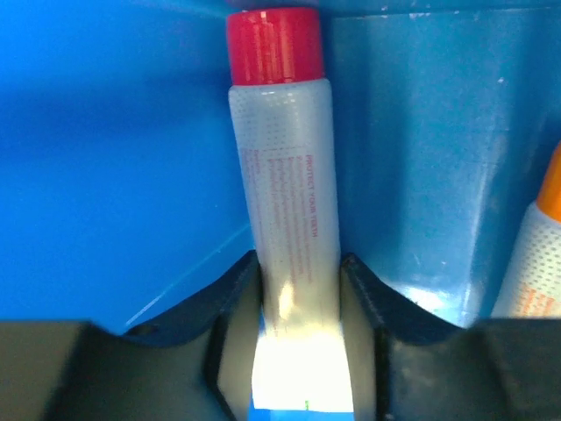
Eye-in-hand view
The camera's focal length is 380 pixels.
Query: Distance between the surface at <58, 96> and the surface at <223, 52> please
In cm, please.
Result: 5.9
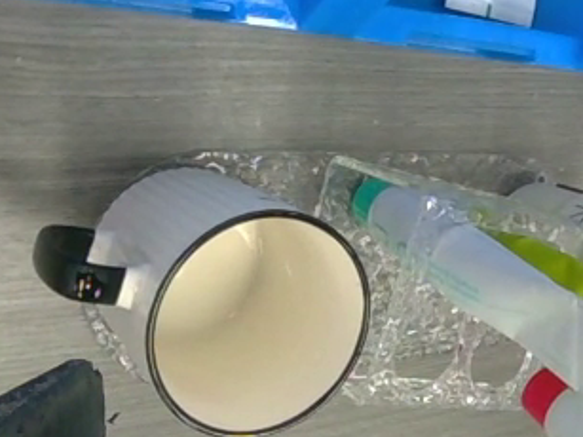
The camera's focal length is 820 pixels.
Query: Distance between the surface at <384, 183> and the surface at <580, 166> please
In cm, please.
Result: 16.7
